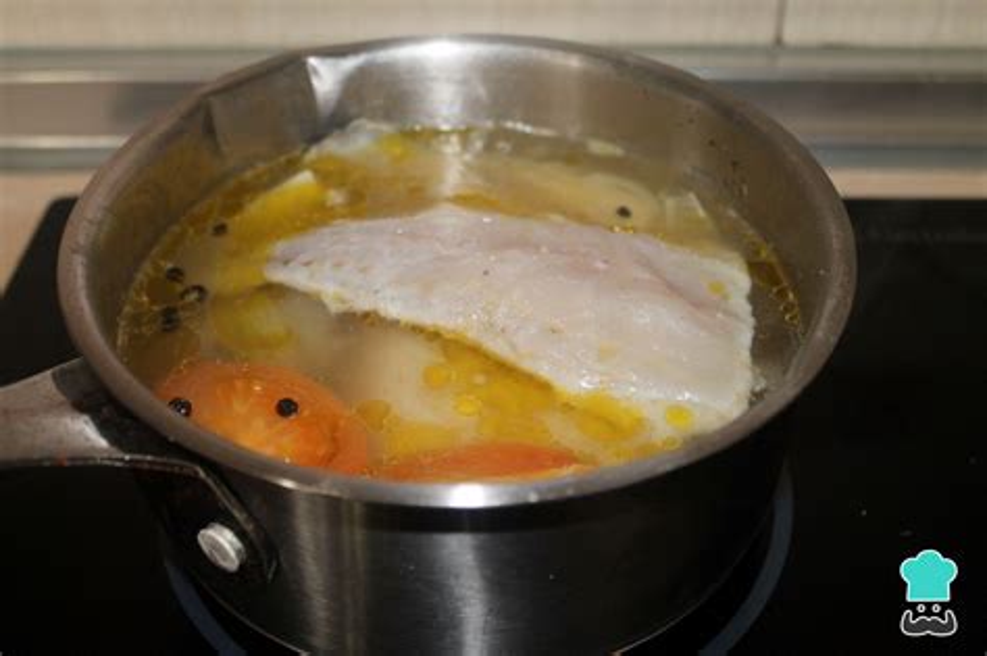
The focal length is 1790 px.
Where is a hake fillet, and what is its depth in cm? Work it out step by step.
Position in the image: (548, 303)
Edges: (277, 244), (748, 348)
Size in the image = √((748 − 277)² + (348 − 244)²) = 482 px
True size ≈ 13.4 cm
Distance = focal length × true size ÷ size in the image = 1790 × 13.4 ÷ 482 = 49.8 cm
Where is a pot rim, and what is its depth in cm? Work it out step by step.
Position in the image: (452, 492)
Edges: (65, 317), (852, 286)
Size in the image = √((852 − 65)² + (317 − 286)²) = 788 px
True size ≈ 18.3 cm
Distance = focal length × true size ÷ size in the image = 1790 × 18.3 ÷ 788 = 41.6 cm
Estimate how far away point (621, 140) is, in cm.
55.8
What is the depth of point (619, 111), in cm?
55.0
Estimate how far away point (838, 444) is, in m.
0.519
